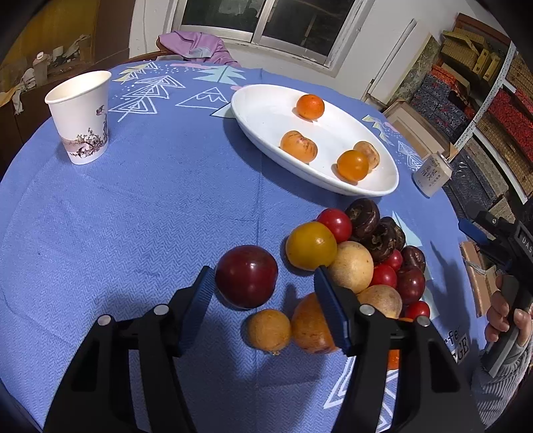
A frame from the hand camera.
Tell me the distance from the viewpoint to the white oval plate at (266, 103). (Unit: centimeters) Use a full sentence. From where the picture was taken, the white oval plate at (266, 103) is about 28.8 centimeters away.
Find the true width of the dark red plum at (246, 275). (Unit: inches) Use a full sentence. The width of the dark red plum at (246, 275) is 1.4 inches.
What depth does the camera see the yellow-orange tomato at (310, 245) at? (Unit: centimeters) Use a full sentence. The distance between the lens and the yellow-orange tomato at (310, 245) is 13.7 centimeters.
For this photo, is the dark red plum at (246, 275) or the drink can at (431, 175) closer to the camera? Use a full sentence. When the dark red plum at (246, 275) and the drink can at (431, 175) are compared by distance to the camera, the closer is the dark red plum.
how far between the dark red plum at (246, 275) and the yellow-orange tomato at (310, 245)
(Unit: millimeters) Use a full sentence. The actual distance between the dark red plum at (246, 275) and the yellow-orange tomato at (310, 245) is close to 53 millimeters.
